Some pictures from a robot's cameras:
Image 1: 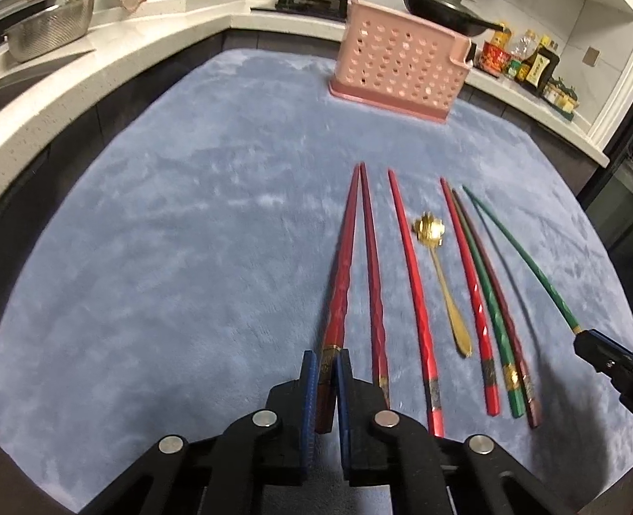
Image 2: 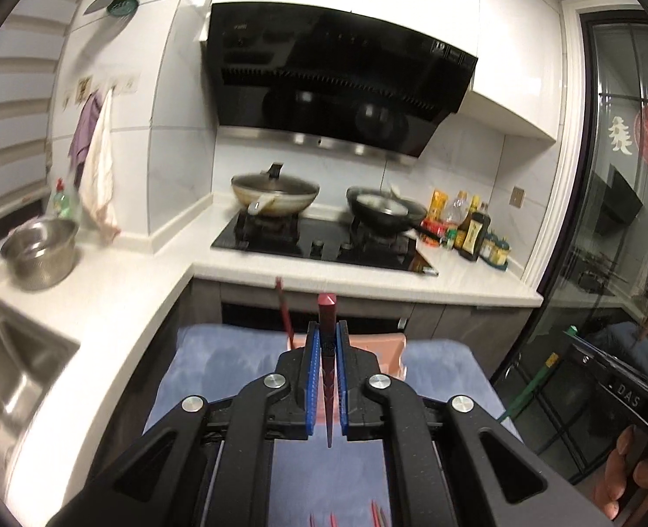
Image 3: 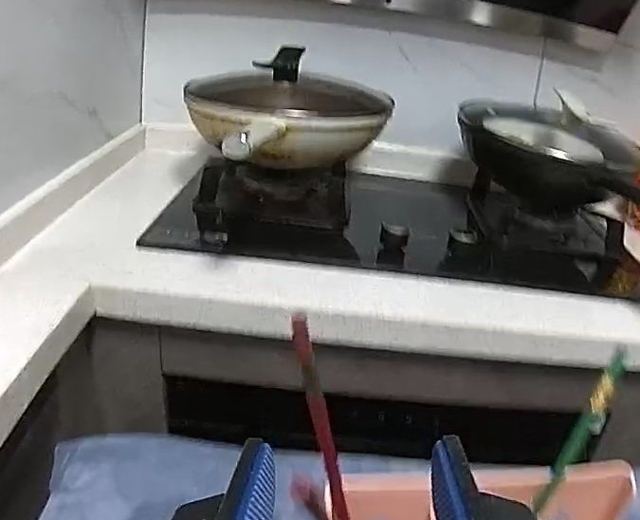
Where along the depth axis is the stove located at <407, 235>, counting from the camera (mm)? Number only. 771
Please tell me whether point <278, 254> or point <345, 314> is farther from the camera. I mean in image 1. point <278, 254>
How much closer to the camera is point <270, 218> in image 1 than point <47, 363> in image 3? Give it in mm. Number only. 307
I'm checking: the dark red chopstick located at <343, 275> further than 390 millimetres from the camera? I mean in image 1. No.
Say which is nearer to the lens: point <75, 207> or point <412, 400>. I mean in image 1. point <412, 400>
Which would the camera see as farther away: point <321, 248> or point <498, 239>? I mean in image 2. point <498, 239>
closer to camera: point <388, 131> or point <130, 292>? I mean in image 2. point <130, 292>
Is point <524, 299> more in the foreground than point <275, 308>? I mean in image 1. No.
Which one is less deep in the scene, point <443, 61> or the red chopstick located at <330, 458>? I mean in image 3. red chopstick located at <330, 458>
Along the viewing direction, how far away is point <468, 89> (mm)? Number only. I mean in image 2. 698
